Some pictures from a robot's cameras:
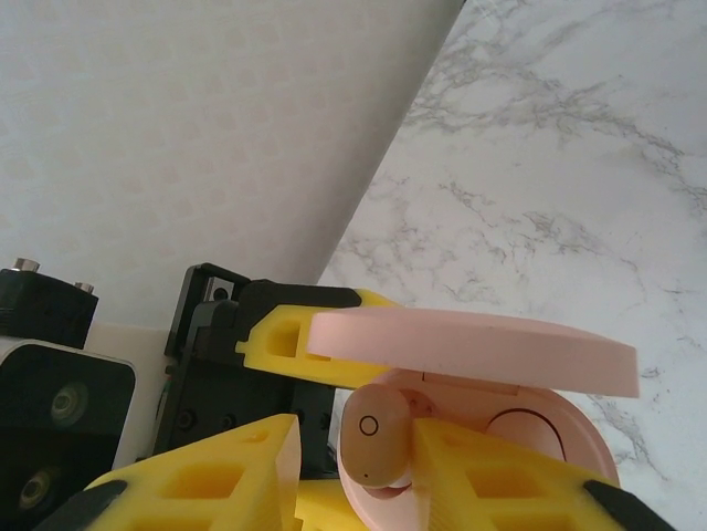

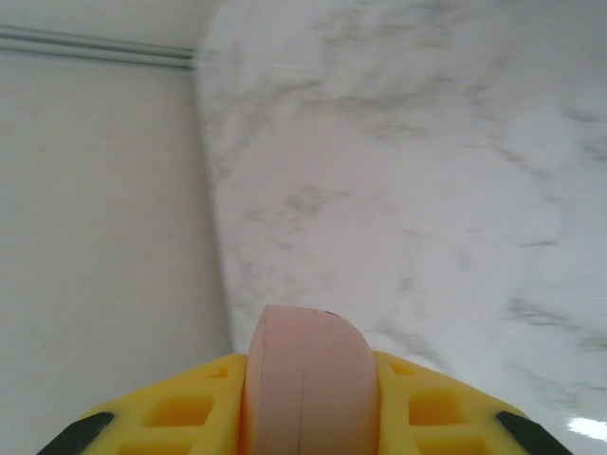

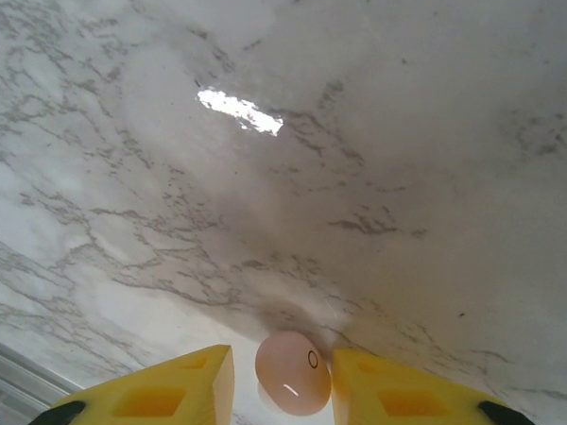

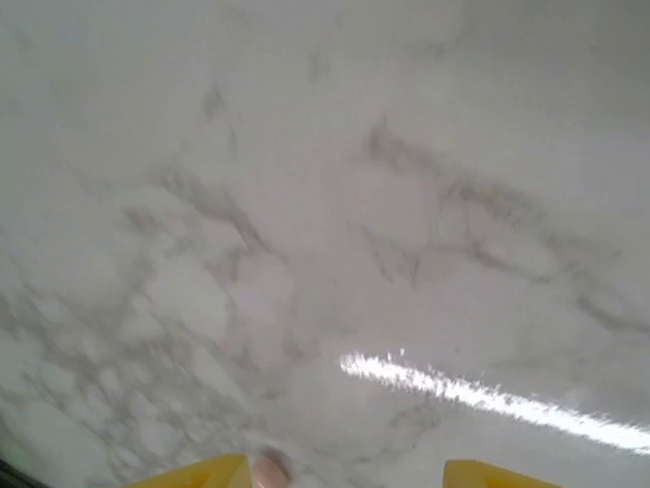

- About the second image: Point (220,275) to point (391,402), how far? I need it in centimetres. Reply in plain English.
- It's about 70.3 cm.
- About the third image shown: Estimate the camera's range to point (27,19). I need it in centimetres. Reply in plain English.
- I'd say 7.0 cm.
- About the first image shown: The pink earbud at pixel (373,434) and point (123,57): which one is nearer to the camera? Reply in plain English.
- It's the pink earbud at pixel (373,434).
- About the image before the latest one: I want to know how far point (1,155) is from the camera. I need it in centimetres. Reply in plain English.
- Its depth is about 9.3 cm.
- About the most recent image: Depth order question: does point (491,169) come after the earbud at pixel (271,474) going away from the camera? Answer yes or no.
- No
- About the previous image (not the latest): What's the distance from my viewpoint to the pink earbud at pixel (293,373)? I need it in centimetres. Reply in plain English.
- I'd estimate 8.4 cm.
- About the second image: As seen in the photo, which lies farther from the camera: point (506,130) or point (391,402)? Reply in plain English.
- Point (506,130) is further.
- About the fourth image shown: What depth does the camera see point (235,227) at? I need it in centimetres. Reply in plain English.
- I'd say 26.0 cm.
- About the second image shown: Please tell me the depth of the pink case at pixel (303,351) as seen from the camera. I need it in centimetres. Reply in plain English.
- The depth is 7.1 cm.
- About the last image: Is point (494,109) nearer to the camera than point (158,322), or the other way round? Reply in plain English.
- Point (494,109) is closest.
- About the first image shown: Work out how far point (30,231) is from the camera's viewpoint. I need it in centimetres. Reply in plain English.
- Around 51.6 cm.
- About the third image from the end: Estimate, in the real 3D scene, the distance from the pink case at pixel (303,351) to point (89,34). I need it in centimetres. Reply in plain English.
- About 77.8 cm, straight-line.
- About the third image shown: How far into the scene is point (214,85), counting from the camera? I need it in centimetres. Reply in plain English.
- It's roughly 6.5 cm from the lens.
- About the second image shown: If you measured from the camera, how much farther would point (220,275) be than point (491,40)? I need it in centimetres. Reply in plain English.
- Roughly 54.4 cm.
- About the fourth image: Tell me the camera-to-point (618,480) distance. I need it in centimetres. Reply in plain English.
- Approximately 18.5 cm.
